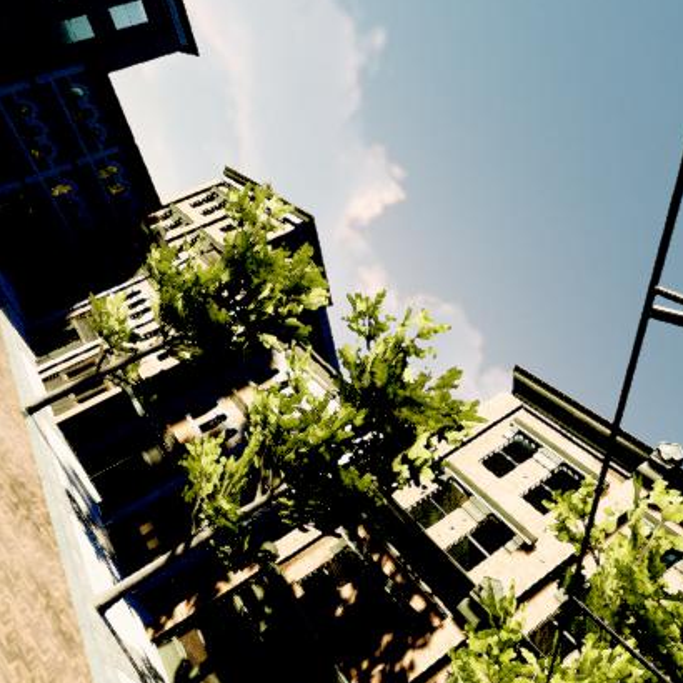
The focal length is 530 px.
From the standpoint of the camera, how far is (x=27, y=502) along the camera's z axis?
11607mm

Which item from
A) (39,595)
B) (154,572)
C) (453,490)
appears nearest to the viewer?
(39,595)

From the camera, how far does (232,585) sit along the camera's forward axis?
14729mm

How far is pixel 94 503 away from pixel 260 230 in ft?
35.0

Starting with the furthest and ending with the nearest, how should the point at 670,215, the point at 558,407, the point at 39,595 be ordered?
the point at 558,407, the point at 39,595, the point at 670,215

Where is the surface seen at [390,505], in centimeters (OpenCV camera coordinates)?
(153, 517, 1585)

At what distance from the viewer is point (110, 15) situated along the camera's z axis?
30.7 m

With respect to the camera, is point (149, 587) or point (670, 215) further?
point (149, 587)

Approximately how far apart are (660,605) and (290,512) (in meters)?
8.53

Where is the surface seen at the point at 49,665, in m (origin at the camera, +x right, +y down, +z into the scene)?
(-4.67, 5.21, 7.88)

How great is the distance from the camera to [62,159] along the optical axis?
31.3 m

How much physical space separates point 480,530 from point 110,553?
11.2 meters

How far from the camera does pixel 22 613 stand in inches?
319

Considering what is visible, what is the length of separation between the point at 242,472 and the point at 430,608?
6374 millimetres

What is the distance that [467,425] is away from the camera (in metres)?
14.1

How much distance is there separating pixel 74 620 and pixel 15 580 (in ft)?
6.64

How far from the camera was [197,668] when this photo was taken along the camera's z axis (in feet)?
42.9

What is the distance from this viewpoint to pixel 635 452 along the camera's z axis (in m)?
15.8

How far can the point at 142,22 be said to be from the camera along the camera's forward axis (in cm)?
3163

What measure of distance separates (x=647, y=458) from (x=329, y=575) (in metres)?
10.1

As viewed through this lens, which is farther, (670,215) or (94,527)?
(94,527)

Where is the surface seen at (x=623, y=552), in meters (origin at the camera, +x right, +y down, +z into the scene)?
(4.88, 3.68, 8.72)

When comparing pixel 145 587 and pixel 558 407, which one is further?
pixel 558 407
